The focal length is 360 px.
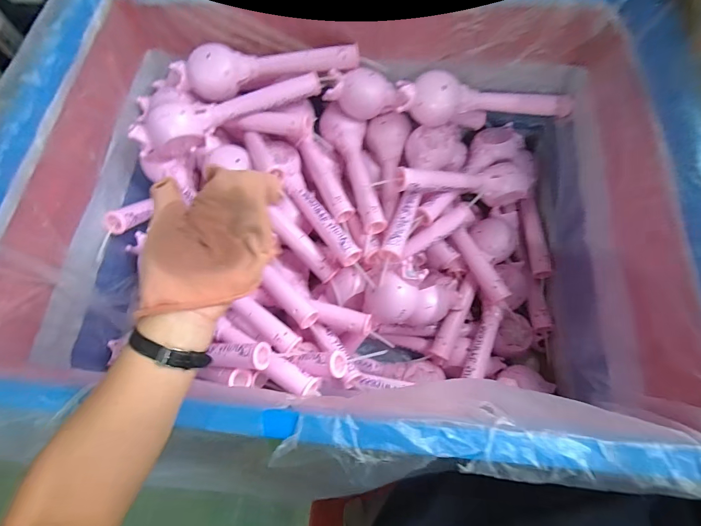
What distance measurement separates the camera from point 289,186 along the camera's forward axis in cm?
63.3

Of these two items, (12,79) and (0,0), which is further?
(0,0)

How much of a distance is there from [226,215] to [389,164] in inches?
15.88

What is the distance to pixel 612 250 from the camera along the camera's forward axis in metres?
0.493

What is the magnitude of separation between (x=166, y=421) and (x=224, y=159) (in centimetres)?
41.1

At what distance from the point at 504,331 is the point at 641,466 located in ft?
1.262

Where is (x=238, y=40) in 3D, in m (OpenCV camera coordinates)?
(-0.190, -0.378, 0.612)

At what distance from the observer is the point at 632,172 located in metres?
0.459

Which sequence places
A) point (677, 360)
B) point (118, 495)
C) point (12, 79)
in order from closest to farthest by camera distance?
point (118, 495) → point (677, 360) → point (12, 79)

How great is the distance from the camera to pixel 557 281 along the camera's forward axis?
2.101ft

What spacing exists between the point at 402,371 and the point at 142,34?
74.9cm

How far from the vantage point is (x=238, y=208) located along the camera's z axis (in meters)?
0.342

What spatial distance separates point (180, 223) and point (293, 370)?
0.912ft

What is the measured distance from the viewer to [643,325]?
42.9 cm

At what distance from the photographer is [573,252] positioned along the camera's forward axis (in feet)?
1.934

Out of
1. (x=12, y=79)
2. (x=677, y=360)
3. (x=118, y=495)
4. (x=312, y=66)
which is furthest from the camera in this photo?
(x=312, y=66)

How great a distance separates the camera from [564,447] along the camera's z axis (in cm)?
28.8

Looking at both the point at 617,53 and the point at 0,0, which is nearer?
the point at 617,53

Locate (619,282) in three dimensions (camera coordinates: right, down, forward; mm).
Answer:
(354, 26, 473)

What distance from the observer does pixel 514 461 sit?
0.290 meters

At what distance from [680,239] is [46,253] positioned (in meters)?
0.768

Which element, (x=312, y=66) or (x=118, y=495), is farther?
(x=312, y=66)

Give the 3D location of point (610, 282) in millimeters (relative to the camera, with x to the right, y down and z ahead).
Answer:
(358, 27, 495)
